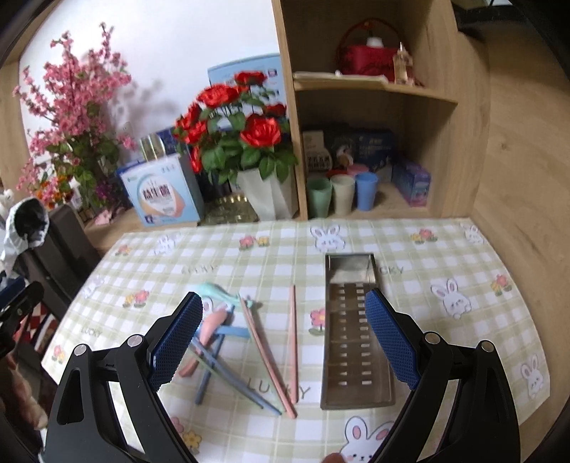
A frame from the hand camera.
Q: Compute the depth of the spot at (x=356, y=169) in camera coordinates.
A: 646mm
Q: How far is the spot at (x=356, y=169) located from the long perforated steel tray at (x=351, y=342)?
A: 524mm
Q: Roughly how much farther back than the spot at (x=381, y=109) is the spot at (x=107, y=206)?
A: 249mm
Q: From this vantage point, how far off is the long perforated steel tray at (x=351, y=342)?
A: 311mm
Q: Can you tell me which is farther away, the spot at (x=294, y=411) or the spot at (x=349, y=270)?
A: the spot at (x=349, y=270)
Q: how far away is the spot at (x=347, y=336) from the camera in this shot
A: 320mm
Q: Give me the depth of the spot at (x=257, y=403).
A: 249mm
